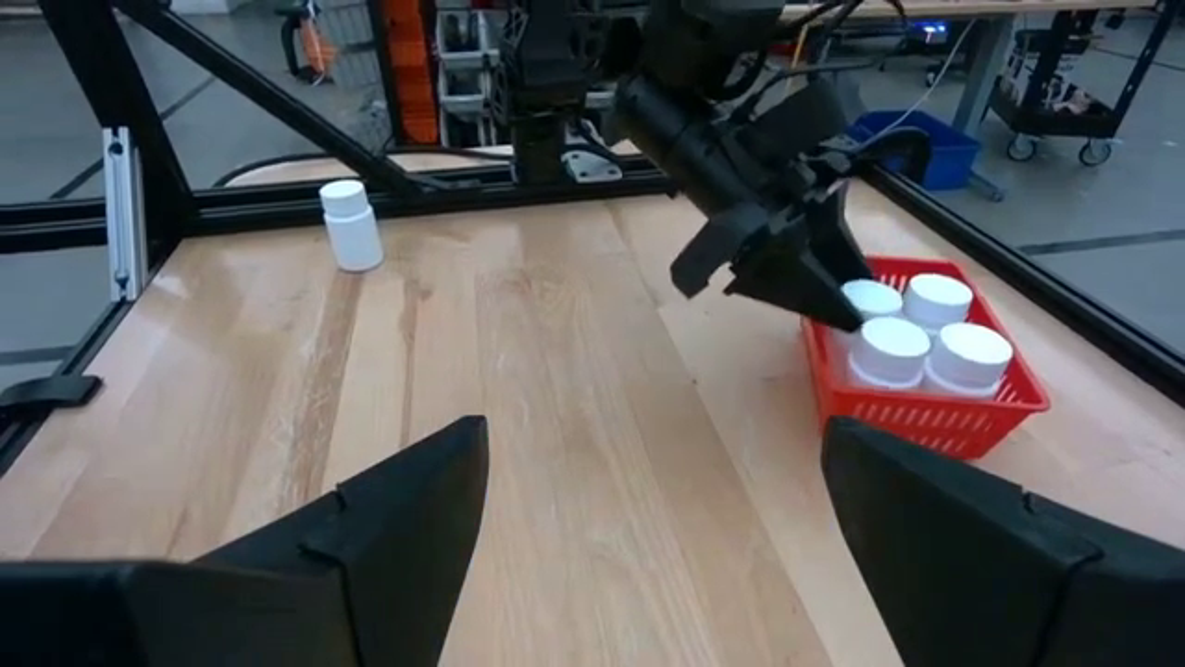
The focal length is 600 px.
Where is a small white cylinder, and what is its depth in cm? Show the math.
Position in the image: (352, 223)
Endpoints: (340, 180), (363, 271)
Span in pixels = √((363 − 340)² + (271 − 180)²) = 94 px
Actual span ≈ 7.9 cm
Depth = focal length × actual span / span in pixels = 600 × 7.9 / 94 = 50.4 cm
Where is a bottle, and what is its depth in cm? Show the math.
Position in the image: (972, 352)
Endpoints: (957, 396), (980, 327)
Span in pixels = √((980 − 957)² + (396 − 327)²) = 73 px
Actual span ≈ 4.1 cm
Depth = focal length × actual span / span in pixels = 600 × 4.1 / 73 = 33.7 cm
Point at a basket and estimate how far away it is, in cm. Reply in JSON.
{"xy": [956, 427], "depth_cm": 33.1}
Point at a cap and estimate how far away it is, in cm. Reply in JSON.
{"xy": [935, 306], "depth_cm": 35.4}
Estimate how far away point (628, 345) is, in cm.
44.1
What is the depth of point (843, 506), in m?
0.098
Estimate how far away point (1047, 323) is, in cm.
45.8
